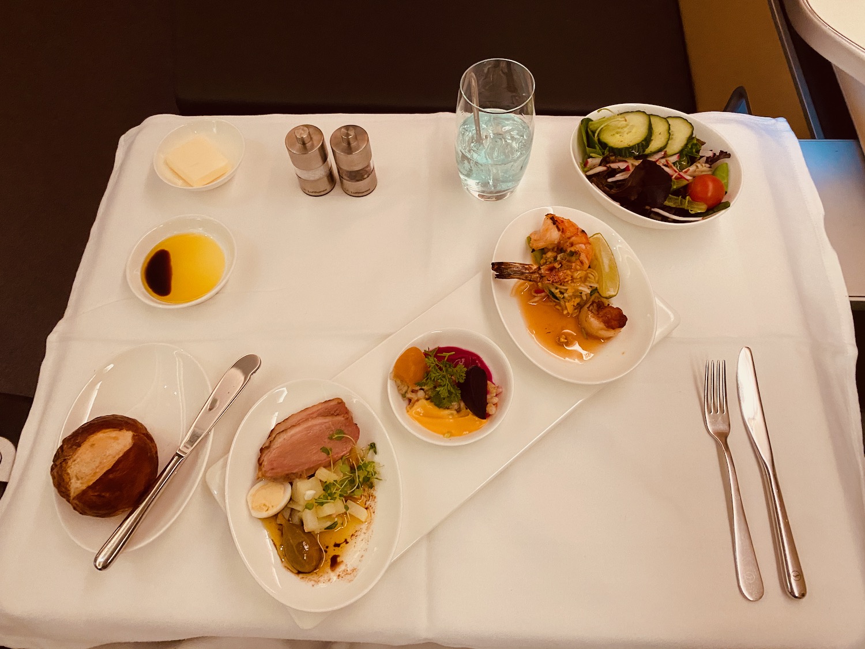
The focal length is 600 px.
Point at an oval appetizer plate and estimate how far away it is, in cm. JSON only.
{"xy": [361, 543], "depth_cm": 41.6}
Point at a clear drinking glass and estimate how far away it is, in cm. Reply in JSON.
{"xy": [497, 126], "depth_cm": 52.4}
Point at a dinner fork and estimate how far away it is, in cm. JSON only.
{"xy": [740, 522], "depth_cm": 42.6}
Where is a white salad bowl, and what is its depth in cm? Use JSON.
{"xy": [699, 133], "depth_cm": 54.7}
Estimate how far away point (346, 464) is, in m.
0.427
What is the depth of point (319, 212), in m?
0.545
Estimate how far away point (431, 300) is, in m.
0.510
